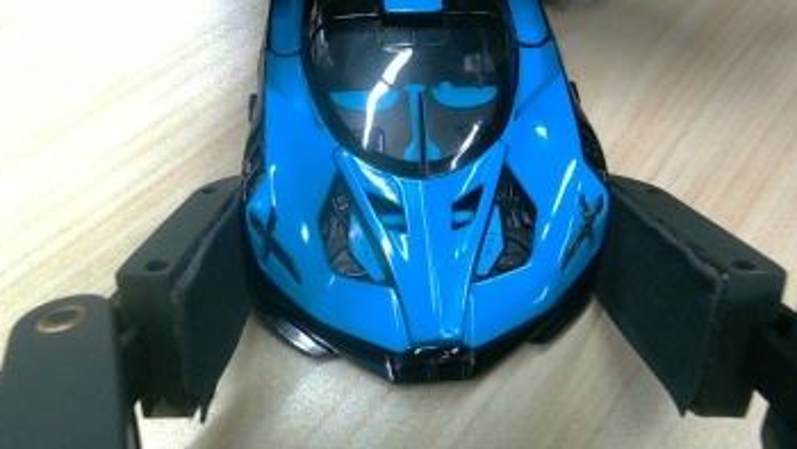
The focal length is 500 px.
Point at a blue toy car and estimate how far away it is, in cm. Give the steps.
Location: (424, 169)
Edges: (243, 176), (600, 149)
Size in pixels = sqrt((600 - 243)^2 + (176 - 149)^2) = 358 px
Physical size ≈ 6.1 cm
Distance from the camera = focal length * physical size / size in pixels = 500 * 6.1 / 358 = 8.5 cm
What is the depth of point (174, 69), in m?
0.134
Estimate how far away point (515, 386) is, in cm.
9.6
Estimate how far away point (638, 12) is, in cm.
14.8
